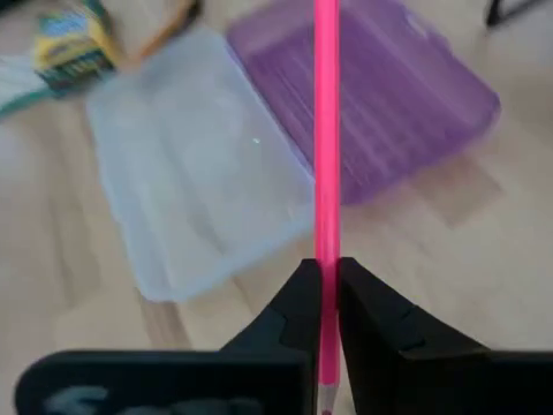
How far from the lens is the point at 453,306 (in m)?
0.224

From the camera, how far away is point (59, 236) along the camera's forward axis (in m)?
0.318

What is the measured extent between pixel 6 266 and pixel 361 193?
0.296 metres

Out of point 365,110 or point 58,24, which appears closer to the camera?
point 365,110

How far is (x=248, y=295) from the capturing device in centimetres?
25.7

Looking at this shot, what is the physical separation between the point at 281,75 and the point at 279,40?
4.5 cm

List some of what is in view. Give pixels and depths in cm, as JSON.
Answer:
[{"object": "pink pen", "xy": [325, 173], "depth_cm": 11.0}]

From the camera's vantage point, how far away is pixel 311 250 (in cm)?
26.2

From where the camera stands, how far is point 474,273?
22.9 cm

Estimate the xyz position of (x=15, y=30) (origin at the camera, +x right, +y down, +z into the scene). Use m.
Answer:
(-0.331, -0.224, 0.483)

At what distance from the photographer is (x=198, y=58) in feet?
1.143

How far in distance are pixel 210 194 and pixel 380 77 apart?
17.3 cm

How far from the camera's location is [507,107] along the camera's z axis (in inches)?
10.85

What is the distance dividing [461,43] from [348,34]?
0.099 metres

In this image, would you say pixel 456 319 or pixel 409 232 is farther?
pixel 409 232

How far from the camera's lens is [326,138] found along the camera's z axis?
111 mm

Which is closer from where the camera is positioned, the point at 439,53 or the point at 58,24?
the point at 439,53

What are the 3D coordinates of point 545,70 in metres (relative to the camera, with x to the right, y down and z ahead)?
(0.211, -0.107, 0.283)
